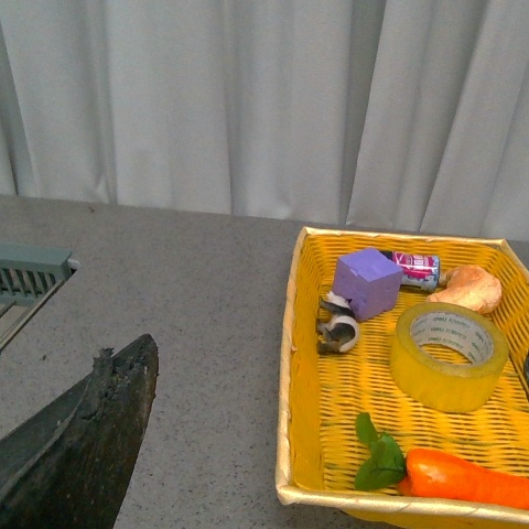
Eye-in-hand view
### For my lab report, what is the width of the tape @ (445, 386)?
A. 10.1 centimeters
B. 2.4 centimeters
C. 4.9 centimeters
A. 10.1 centimeters

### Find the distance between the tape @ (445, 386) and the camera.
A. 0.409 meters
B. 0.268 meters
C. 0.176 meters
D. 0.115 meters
A. 0.409 meters

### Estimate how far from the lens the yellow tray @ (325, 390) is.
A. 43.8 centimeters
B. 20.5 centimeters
A. 43.8 centimeters

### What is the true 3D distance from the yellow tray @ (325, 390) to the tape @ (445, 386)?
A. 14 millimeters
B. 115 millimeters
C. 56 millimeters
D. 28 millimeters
B. 115 millimeters

